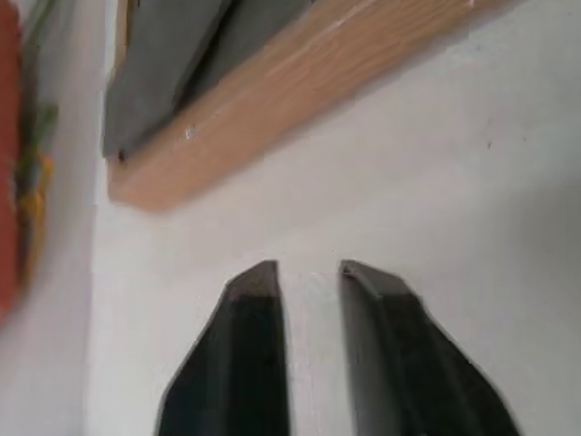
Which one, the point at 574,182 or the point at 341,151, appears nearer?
the point at 574,182

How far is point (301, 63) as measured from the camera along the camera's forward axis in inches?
5.73

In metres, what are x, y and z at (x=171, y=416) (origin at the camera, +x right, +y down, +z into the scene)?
(-0.014, 0.024, 0.065)

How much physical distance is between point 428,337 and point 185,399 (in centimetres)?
3.2

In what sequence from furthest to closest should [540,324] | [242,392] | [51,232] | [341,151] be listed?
[51,232] > [341,151] > [540,324] > [242,392]

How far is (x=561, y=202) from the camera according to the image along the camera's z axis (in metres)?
0.108

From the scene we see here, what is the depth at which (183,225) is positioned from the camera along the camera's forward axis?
0.217 m

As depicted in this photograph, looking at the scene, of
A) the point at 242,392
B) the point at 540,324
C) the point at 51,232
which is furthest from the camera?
the point at 51,232

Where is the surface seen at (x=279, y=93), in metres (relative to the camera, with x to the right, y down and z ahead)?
(-0.003, -0.034, 0.157)

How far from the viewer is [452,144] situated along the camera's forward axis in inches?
5.02

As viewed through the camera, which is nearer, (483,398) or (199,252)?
(483,398)

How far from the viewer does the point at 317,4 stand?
0.137 meters

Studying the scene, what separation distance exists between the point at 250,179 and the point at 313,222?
0.038 m

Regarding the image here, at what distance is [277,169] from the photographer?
17.5 centimetres

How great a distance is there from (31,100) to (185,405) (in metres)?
0.396

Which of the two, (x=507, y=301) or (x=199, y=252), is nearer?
(x=507, y=301)

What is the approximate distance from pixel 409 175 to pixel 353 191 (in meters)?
0.018

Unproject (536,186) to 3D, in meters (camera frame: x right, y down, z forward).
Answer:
(0.048, -0.006, 0.112)

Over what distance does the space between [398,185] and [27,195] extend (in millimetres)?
303

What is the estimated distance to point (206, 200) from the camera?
0.677 ft

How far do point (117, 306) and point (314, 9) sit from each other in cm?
16.2

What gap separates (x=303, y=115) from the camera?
0.538ft

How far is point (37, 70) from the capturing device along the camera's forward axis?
40.7cm
